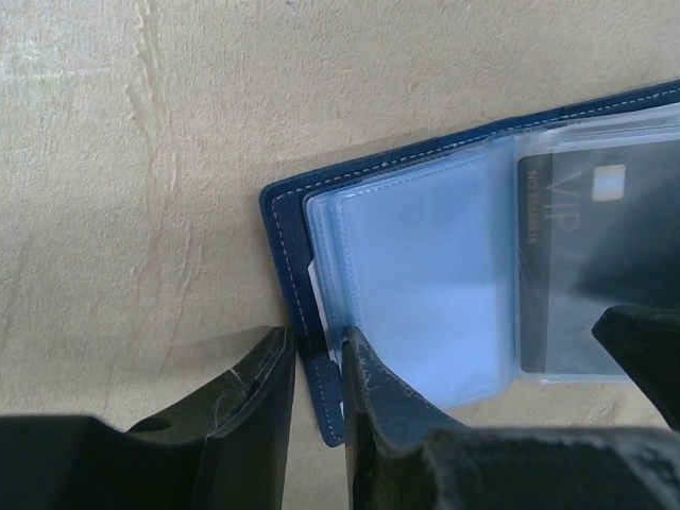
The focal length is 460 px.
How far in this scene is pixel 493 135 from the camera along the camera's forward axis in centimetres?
14.5

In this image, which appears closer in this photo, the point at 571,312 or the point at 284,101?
the point at 284,101

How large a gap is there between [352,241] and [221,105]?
54 millimetres

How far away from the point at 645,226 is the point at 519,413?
10.2 centimetres

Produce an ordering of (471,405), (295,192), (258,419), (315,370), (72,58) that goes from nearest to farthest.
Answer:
(258,419) → (72,58) → (295,192) → (315,370) → (471,405)

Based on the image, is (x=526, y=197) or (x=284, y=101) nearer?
(x=284, y=101)

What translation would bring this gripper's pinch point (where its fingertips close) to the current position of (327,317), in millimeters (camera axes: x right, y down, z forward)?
(3, -6, 0)

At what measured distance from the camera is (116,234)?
126 mm

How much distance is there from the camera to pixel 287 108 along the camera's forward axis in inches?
5.01

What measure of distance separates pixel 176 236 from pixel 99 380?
0.175 ft

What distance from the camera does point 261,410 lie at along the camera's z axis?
8.5 cm

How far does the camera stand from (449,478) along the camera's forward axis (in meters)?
0.031

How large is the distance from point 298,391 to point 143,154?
0.094 metres

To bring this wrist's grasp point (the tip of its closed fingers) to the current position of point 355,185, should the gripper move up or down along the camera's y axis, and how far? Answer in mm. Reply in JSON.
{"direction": "up", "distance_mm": 47}

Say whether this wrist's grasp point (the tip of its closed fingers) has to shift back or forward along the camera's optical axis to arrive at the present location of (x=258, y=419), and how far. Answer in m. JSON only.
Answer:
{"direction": "back", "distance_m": 0.066}

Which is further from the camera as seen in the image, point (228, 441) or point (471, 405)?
point (471, 405)

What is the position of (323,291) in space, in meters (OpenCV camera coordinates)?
(-0.005, 0.012, 0.144)

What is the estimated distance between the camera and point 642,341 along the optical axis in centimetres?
12.7

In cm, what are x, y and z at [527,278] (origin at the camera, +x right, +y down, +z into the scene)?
(6.5, 0.8, 15.8)

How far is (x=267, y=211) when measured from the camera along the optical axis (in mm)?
133

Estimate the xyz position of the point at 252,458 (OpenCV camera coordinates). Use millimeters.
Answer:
(-15, 34, 77)

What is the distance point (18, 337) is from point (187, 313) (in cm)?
4.6

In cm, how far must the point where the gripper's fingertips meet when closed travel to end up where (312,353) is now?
0.8

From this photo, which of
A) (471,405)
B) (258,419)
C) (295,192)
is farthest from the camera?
(471,405)

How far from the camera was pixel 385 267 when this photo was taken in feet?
0.481

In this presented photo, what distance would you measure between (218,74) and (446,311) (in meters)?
0.104

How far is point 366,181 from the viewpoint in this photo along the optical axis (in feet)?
0.448
